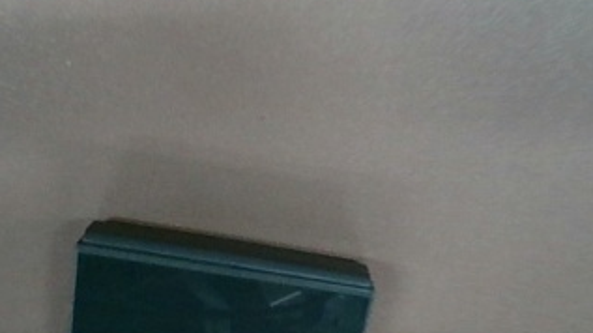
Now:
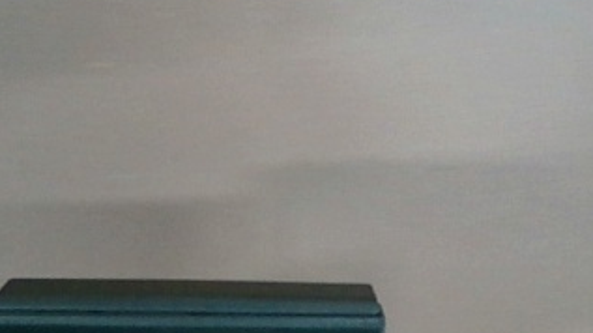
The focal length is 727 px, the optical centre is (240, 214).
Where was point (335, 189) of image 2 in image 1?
out of view
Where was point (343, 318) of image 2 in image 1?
moved
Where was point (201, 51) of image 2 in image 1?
out of view
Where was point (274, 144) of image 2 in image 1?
out of view
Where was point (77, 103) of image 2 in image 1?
out of view
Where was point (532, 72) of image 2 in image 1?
out of view
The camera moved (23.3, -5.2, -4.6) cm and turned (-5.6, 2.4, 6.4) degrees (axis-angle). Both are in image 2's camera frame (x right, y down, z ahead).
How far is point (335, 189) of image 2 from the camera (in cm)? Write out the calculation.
Match in image 1: out of view, so can't triangulate
Depth by eye ≈ 21.0 cm
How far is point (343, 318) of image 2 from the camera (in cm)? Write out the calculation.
Match in image 1: it moved, so can't triangulate
Depth by eye ≈ 12.7 cm
